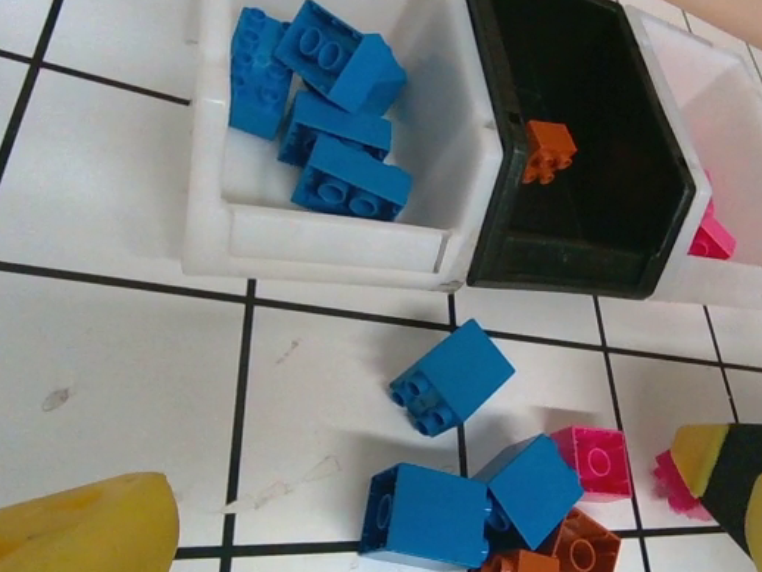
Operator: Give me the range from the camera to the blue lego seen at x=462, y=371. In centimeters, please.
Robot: 25.0 centimeters
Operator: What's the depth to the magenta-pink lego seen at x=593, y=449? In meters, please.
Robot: 0.277 meters
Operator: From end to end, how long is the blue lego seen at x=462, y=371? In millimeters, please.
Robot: 49 millimeters
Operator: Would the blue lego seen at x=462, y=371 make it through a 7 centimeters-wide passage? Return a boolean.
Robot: True
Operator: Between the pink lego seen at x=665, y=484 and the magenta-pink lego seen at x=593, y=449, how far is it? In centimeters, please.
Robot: 6.6 centimeters
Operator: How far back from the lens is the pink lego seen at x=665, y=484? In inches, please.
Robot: 12.3 inches
